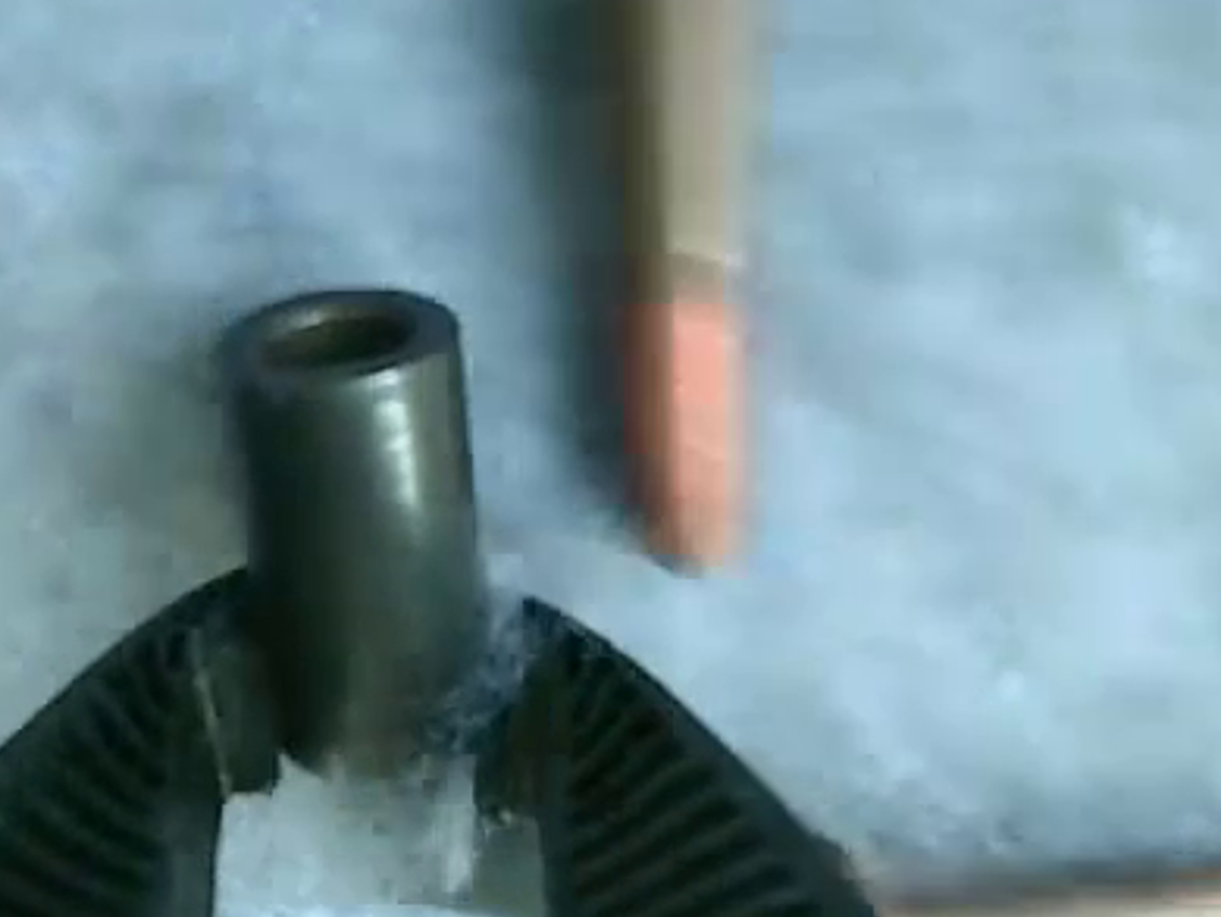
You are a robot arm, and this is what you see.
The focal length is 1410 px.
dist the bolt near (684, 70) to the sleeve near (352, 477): 0.04 meters
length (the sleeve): 0.04 meters
